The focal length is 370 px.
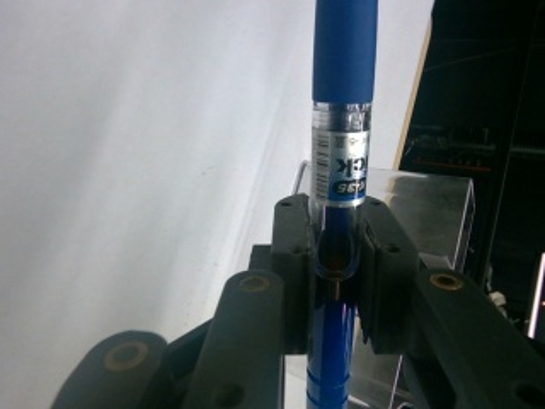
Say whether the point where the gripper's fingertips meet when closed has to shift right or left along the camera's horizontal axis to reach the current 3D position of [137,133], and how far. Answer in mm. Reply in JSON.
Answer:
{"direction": "left", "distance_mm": 64}

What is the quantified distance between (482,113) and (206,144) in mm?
1504

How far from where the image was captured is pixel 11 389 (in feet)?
0.379

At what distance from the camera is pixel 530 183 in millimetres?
1725

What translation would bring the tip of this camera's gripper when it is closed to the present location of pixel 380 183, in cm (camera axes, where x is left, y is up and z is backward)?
(-4.7, 1.9, -9.8)

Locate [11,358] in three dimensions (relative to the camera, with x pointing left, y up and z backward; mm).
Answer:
(77, -46, -114)

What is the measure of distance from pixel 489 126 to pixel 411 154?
0.471 meters

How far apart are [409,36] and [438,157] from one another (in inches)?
60.65

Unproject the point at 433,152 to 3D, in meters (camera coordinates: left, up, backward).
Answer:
(-0.792, 0.256, -1.772)

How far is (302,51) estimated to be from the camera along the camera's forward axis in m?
0.216

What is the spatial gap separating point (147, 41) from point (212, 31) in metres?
0.034

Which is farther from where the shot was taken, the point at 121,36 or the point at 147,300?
the point at 147,300

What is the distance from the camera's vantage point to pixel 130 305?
146 mm

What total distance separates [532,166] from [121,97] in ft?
6.704

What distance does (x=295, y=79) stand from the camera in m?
0.215

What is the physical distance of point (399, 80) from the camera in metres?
0.375

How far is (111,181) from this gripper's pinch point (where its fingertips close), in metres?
0.075

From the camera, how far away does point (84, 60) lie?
0.116 meters

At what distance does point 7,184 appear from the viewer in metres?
0.106

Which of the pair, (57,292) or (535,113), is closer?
(57,292)

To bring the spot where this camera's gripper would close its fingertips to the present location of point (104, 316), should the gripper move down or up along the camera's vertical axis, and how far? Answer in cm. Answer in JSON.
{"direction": "down", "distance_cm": 3.4}

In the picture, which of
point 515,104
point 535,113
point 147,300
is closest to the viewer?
point 147,300

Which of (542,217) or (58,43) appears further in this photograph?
(542,217)

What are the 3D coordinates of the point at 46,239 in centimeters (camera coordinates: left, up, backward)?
(6.9, -1.1, -11.7)

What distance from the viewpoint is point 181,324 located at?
171 millimetres

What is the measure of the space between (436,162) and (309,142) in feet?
5.669

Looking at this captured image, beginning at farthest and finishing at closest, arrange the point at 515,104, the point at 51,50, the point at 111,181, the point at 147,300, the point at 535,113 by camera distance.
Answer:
the point at 535,113
the point at 515,104
the point at 147,300
the point at 111,181
the point at 51,50
